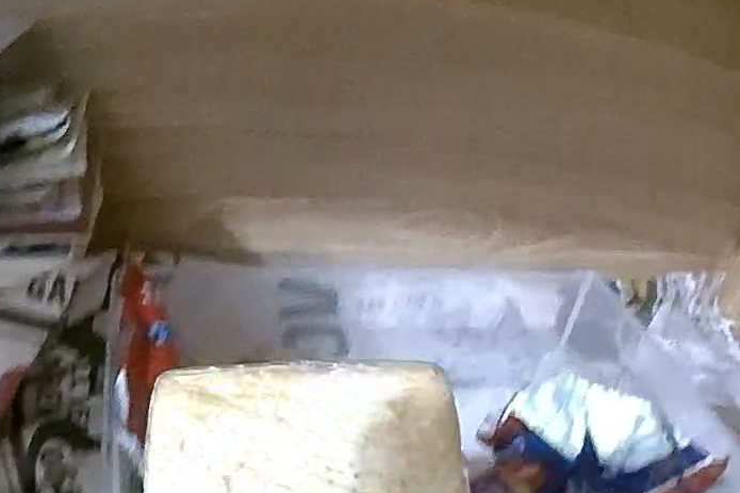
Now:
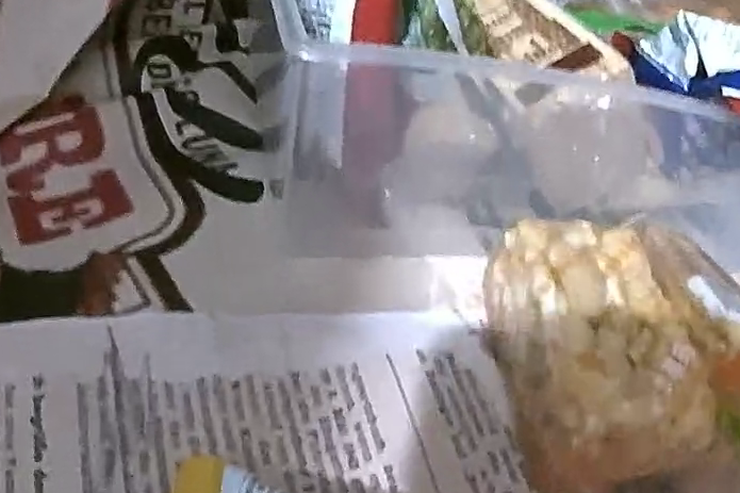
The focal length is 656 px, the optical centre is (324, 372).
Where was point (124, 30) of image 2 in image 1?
[19, 416]
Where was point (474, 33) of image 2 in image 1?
hidden
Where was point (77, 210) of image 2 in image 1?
out of view
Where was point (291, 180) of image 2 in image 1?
out of view
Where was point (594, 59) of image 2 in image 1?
out of view
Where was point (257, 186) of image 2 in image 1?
out of view
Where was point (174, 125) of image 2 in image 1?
out of view
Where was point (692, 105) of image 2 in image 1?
out of view
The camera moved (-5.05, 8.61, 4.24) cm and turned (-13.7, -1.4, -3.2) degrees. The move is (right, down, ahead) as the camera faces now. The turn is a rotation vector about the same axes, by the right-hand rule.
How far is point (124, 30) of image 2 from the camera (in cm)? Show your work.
Match in image 1: (19, 416)
Lens distortion: too large to triangulate
Estimated depth ≈ 23.6 cm
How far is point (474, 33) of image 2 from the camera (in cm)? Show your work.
Match in image 1: hidden, so can't triangulate
Estimated depth ≈ 17.0 cm
